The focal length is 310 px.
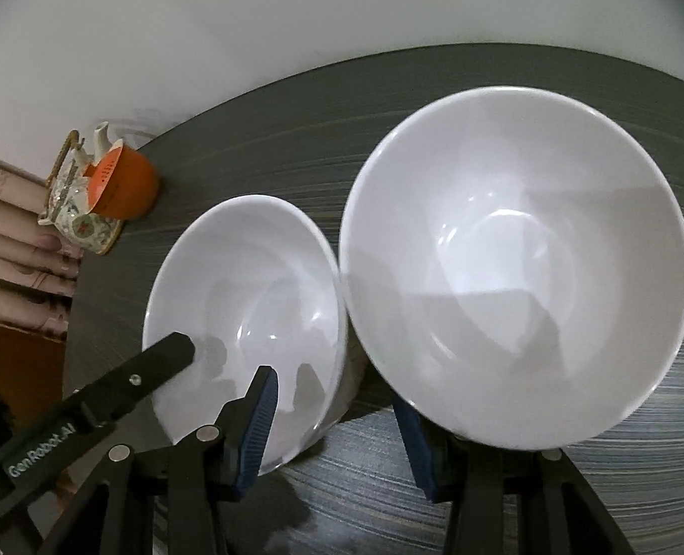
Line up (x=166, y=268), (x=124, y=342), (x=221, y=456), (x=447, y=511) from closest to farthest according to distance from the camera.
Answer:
(x=221, y=456), (x=447, y=511), (x=166, y=268), (x=124, y=342)

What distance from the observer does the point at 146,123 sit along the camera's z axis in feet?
0.866

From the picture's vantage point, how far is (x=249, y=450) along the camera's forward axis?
2.86 inches

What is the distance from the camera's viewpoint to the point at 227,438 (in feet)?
0.240

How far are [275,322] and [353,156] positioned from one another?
106 mm

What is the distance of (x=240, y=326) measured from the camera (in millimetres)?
172

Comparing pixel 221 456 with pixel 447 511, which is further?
pixel 447 511

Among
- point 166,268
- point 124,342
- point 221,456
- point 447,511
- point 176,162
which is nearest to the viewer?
point 221,456

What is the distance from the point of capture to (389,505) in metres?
0.106

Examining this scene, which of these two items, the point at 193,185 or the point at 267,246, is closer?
the point at 267,246

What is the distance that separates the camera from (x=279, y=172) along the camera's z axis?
0.644 feet

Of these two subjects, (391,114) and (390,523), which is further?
(391,114)

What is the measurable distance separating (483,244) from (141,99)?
0.324 metres

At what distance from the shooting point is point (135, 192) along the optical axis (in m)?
0.248

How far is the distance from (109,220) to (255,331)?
10.59 inches

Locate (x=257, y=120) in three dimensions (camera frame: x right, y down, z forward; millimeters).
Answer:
(-70, -134, 231)

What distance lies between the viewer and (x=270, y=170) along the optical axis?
201 millimetres

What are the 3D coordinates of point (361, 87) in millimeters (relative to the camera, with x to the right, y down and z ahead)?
(14, -137, 191)

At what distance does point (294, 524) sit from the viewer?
0.386 feet

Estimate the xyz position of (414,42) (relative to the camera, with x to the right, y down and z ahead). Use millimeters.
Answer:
(44, -141, 141)

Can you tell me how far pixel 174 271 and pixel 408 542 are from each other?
17.6 centimetres

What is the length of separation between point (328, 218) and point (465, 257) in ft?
0.252

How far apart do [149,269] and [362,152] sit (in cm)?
20.4
